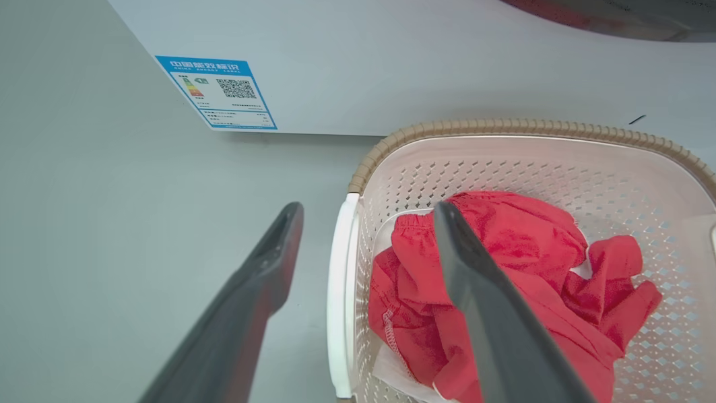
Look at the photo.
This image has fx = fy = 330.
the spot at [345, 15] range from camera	21.2cm.
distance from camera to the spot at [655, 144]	23.0cm.
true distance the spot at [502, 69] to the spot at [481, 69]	1.6cm.
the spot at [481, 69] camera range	25.8cm.
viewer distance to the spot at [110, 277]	34.5cm.
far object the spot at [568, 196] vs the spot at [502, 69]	The spot at [568, 196].
